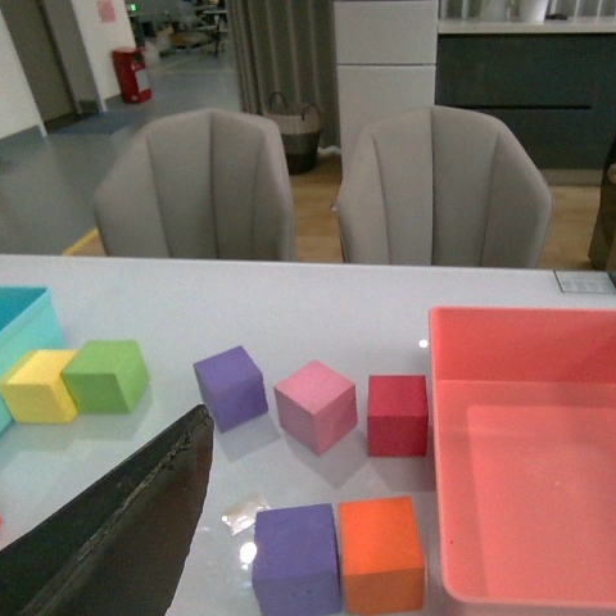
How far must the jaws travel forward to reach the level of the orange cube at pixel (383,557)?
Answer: about 15.8 centimeters
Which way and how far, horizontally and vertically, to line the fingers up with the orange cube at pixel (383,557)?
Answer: 0.7 centimeters left, 27.3 centimeters down
